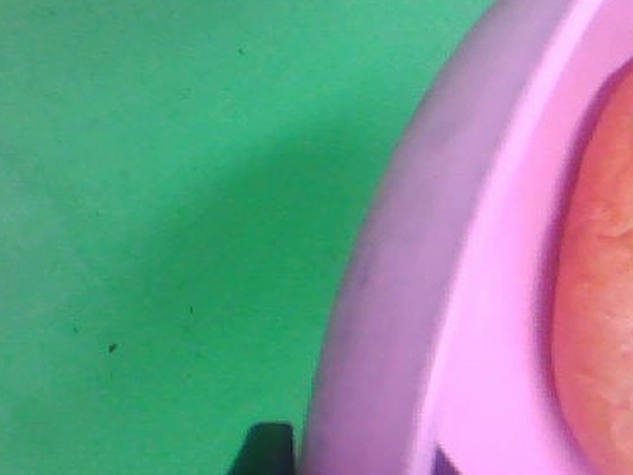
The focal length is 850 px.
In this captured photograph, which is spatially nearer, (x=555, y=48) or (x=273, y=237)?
(x=555, y=48)

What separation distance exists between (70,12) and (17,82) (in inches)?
1.11

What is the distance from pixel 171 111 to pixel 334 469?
0.228 m

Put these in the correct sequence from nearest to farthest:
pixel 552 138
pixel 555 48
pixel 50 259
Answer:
pixel 555 48 < pixel 552 138 < pixel 50 259

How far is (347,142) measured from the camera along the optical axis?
1.138ft

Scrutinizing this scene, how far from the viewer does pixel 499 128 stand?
3.50 inches

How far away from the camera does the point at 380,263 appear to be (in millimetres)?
94

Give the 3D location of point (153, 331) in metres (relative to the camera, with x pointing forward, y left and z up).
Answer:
(0.308, 0.059, -0.034)

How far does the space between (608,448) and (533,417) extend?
1.4 centimetres

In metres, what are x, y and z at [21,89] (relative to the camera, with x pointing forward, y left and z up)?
(0.269, 0.092, 0.046)

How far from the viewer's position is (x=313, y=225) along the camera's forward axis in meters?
0.344

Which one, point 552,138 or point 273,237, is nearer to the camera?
point 552,138

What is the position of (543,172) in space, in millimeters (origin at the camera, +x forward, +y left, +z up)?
(144, -38, 11)

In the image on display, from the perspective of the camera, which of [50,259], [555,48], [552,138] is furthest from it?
[50,259]

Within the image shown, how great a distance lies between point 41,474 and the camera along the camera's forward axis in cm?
28.9

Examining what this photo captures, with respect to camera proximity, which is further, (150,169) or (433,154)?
(150,169)

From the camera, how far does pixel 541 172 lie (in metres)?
0.144

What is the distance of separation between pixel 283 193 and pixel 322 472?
0.247 metres

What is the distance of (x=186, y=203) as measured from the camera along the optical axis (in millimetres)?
308

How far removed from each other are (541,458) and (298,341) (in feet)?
0.660

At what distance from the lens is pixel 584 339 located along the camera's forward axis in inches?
5.50

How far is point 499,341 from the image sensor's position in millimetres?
143

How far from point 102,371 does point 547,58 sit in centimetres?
23.8
